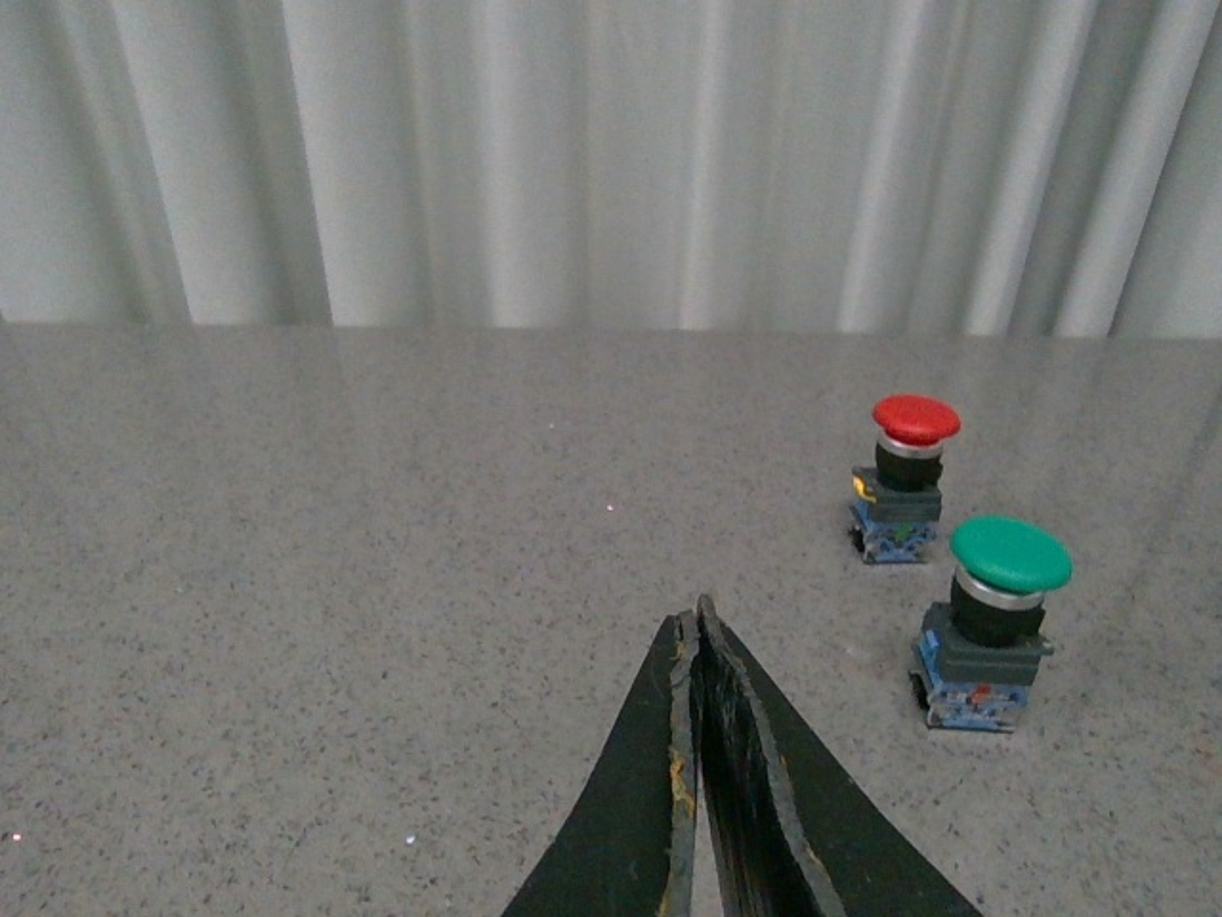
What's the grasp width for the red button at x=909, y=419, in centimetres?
3.5 centimetres

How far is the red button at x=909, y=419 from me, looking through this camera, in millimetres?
338 millimetres

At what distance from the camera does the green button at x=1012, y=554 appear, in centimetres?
24.9 centimetres

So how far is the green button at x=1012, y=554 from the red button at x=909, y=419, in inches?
4.0 inches

